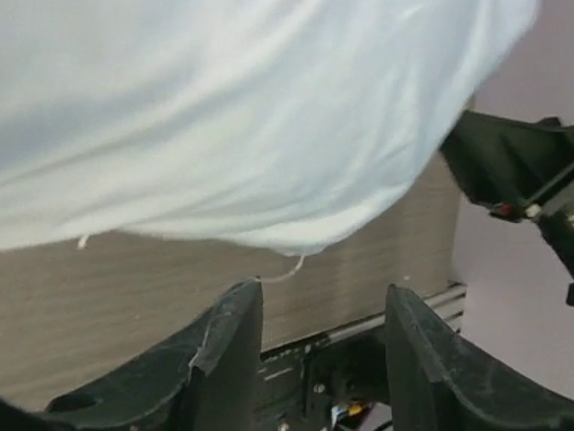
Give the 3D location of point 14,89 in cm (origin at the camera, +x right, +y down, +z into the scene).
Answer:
(-7.7, -3.6, 17.1)

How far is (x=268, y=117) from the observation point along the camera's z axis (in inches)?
9.31

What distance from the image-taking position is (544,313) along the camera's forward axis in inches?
32.49

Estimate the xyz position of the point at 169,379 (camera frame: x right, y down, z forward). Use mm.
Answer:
(-17, 24, 86)

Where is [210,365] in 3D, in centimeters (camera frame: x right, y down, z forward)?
(-1.2, 2.3, 9.1)

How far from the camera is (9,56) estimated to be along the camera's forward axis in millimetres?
165

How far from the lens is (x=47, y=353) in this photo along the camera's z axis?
365mm

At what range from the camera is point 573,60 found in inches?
30.57

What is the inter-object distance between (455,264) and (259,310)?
2.637 feet

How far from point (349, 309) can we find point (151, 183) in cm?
44.3

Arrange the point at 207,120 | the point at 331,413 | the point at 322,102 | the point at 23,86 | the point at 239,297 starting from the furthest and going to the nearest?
the point at 331,413 → the point at 322,102 → the point at 207,120 → the point at 23,86 → the point at 239,297

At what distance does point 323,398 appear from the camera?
0.604 m

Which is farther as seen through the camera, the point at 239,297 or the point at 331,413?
the point at 331,413

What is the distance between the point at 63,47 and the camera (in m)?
0.170

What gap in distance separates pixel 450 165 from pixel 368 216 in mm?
124

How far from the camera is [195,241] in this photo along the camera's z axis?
0.443 m

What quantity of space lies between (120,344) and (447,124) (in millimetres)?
263

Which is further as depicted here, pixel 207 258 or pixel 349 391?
pixel 349 391

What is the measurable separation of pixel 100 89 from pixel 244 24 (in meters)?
0.054

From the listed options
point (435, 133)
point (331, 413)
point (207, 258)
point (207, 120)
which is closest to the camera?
point (207, 120)

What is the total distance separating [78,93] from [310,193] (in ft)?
0.466

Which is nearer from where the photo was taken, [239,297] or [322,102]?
[239,297]

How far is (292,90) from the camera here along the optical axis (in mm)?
237
